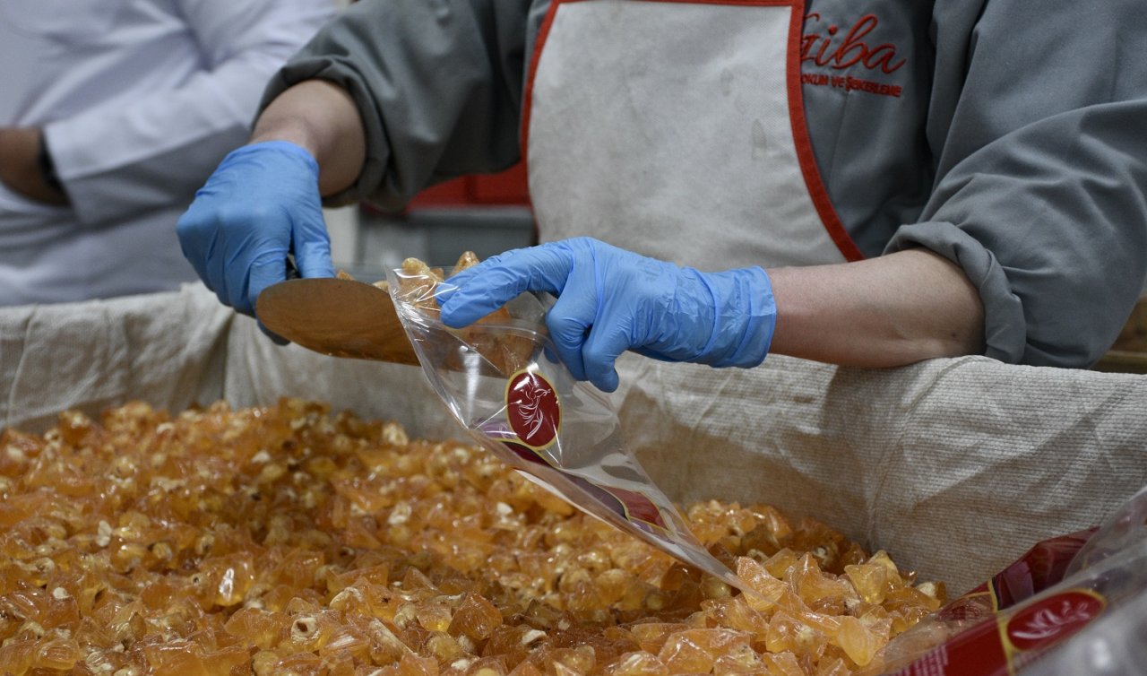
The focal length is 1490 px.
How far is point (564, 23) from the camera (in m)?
1.342
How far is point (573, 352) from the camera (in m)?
0.975
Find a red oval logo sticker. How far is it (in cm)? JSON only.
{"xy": [1053, 619], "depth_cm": 73.5}
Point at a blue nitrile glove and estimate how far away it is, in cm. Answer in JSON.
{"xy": [624, 307], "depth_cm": 97.3}
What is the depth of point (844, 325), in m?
1.035
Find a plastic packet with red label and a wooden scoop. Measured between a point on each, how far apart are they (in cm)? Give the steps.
Plastic packet with red label: pixel (541, 413), depth ~ 92.4 cm
Wooden scoop: pixel (336, 318), depth ~ 103.0 cm
Offset in the image plane ~ 15.7 cm
Depth offset = 103.0 - 92.4 = 10.6 cm
Straight-line distance = sqrt(offset in the image plane**2 + depth offset**2) = sqrt(15.7**2 + 10.6**2) = 18.9 cm
